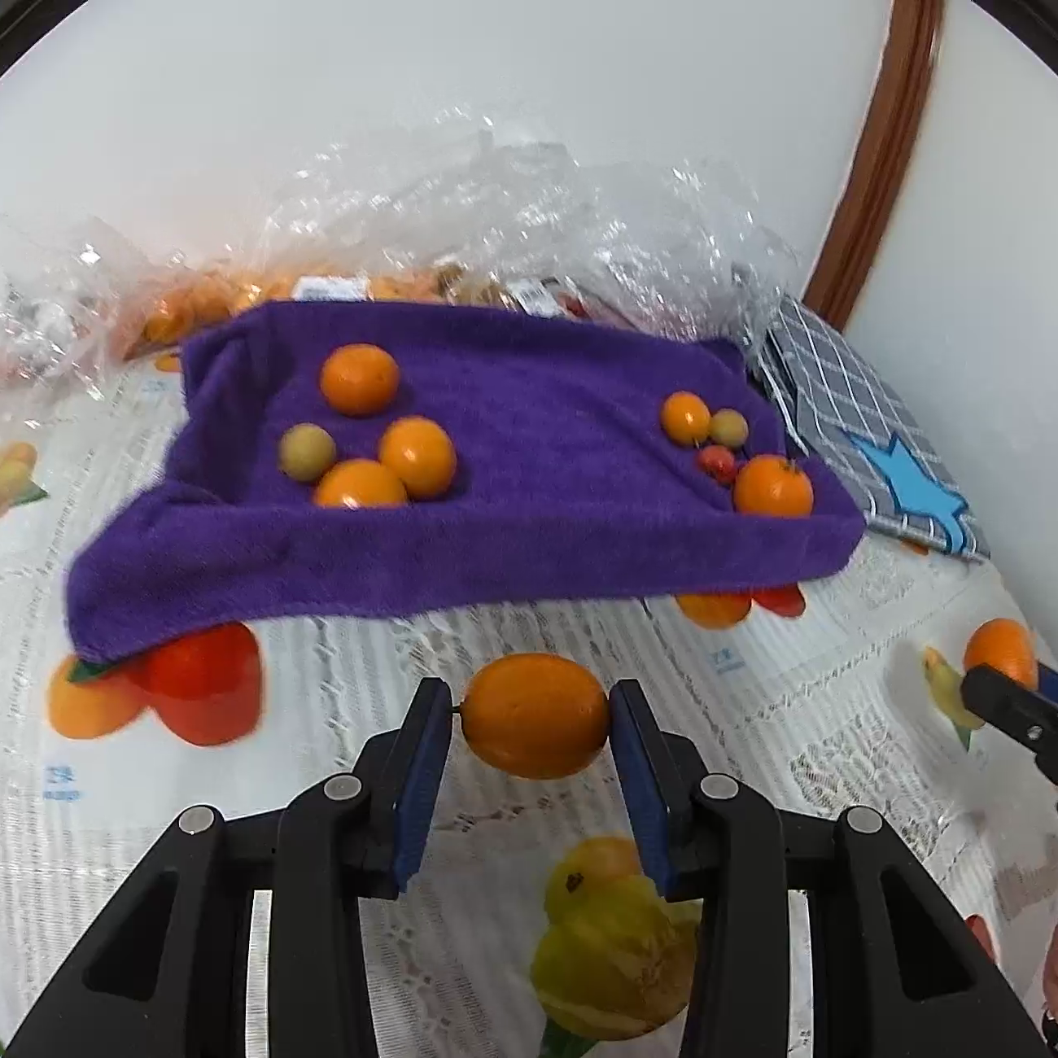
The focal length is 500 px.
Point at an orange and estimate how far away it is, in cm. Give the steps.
Pixel: (535, 714)
Edge pixels: (534, 653), (534, 779)
Size in pixels = 779 − 653 = 126 px
Actual size ≈ 3.0 cm
Distance = focal length × actual size ÷ size in pixels = 500 × 3.0 ÷ 126 = 11.9 cm
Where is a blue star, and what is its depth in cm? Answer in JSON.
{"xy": [914, 490], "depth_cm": 33.3}
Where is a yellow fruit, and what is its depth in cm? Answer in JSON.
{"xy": [611, 971], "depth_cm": 10.2}
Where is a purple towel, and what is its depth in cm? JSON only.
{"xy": [476, 373], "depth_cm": 30.0}
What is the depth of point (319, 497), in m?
0.165
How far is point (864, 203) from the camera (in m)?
0.438
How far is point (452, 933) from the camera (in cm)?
10.4
